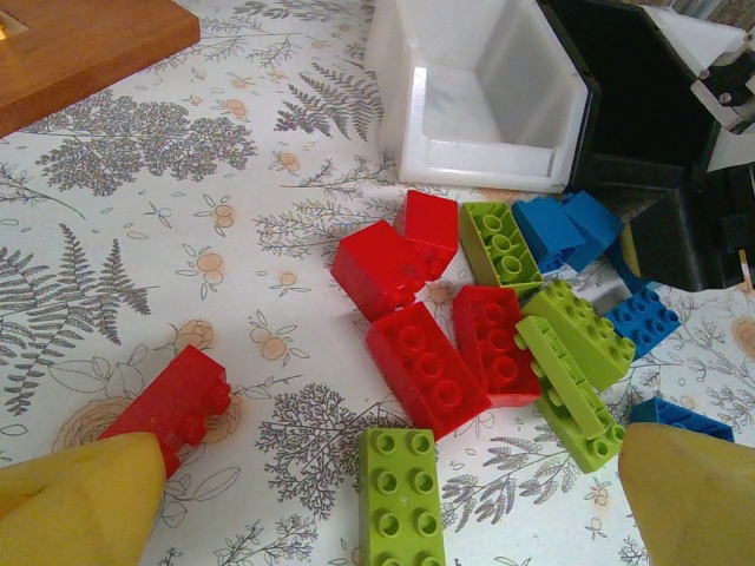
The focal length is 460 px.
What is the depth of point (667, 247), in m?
0.263
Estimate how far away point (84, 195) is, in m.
0.252
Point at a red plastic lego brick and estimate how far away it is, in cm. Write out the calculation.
Location: (441, 395)
Opposite edges: (388, 316), (460, 424)
Span in the image = √((460 - 388)² + (424 - 316)²) = 130 px
Real span ≈ 6.3 cm
Distance = focal length · real span / span in the image = 460 · 6.3 / 130 = 22.3 cm
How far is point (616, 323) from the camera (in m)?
0.274
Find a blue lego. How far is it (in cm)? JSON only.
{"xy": [656, 409], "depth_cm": 24.3}
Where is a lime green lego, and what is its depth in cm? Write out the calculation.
Location: (497, 250)
Opposite edges: (469, 261), (522, 236)
Span in the image = √((522 - 469)² + (261 - 236)²) = 59 px
Real span ≈ 3.8 cm
Distance = focal length · real span / span in the image = 460 · 3.8 / 59 = 29.6 cm
